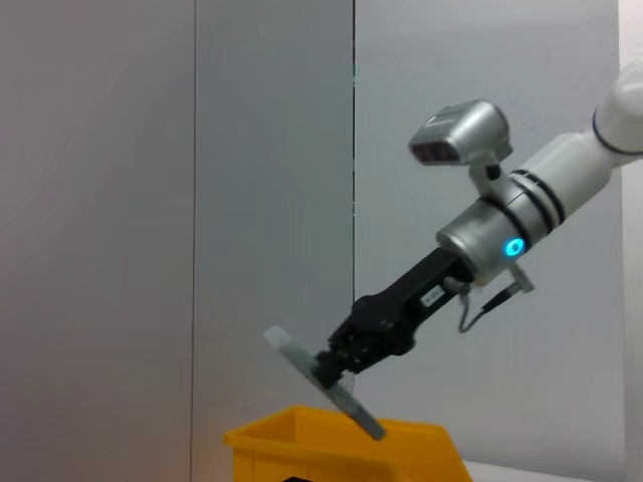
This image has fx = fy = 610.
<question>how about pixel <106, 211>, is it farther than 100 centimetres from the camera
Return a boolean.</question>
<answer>false</answer>
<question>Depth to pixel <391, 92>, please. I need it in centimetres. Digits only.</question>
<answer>100</answer>
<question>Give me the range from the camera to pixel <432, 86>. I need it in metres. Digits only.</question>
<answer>0.97</answer>
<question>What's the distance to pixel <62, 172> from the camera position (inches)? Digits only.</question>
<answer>20</answer>
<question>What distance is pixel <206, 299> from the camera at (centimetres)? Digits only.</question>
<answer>68</answer>
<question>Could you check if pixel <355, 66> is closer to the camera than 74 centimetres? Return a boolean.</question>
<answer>false</answer>
